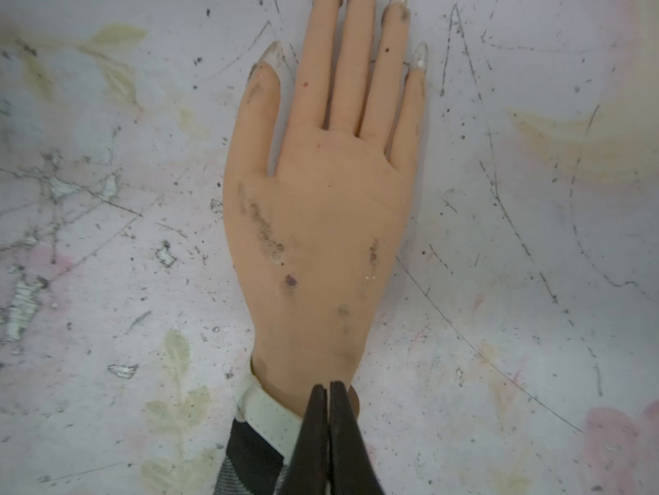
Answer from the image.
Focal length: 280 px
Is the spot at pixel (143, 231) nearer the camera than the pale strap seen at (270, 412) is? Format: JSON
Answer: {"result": false}
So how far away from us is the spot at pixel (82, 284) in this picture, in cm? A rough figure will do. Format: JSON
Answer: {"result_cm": 15}
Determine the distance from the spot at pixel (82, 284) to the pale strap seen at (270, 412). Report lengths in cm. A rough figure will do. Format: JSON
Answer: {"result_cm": 12}
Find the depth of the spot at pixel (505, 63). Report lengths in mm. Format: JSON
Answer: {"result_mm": 163}
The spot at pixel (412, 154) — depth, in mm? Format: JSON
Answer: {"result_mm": 136}
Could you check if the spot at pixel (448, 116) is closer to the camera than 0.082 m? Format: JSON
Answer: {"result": false}
